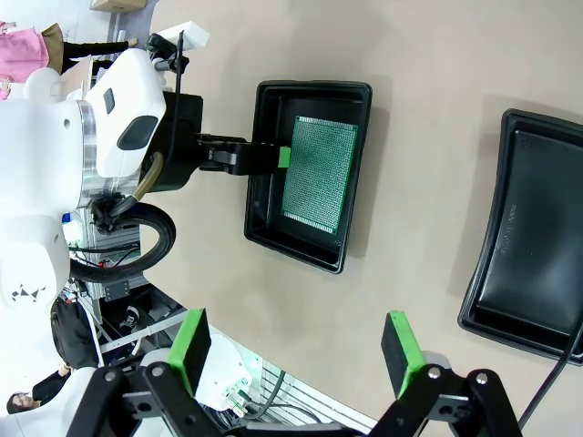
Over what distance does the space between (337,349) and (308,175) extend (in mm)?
213

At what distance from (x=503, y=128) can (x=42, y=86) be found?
6.330ft

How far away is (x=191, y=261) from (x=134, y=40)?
2590 millimetres

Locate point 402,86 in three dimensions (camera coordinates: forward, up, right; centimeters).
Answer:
(28.1, 13.5, 10.7)

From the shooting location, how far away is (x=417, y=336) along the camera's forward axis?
31.4cm

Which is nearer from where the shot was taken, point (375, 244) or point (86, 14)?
point (375, 244)

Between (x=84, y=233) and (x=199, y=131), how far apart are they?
1426 millimetres

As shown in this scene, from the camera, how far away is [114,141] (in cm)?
18.3

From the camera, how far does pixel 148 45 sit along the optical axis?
0.227 m

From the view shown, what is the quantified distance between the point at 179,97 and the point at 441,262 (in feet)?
0.912

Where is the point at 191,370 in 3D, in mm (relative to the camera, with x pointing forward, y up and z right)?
(103, -50, -35)

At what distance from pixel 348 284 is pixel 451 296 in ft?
0.381

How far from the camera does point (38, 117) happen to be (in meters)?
0.156

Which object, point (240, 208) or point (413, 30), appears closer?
point (413, 30)

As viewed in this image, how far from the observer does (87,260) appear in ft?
4.596

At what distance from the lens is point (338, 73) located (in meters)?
0.319

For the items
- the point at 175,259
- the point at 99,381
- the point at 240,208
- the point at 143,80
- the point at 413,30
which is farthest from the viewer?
the point at 175,259

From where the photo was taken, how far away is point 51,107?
0.546ft

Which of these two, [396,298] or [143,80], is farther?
[396,298]

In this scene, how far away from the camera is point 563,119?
0.581 feet

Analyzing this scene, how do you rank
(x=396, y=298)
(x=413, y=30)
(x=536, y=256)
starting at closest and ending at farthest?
(x=536, y=256) → (x=413, y=30) → (x=396, y=298)

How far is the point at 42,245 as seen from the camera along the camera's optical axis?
0.170 meters

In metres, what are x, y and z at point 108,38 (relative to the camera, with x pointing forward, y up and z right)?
(2.422, 1.826, -1.759)
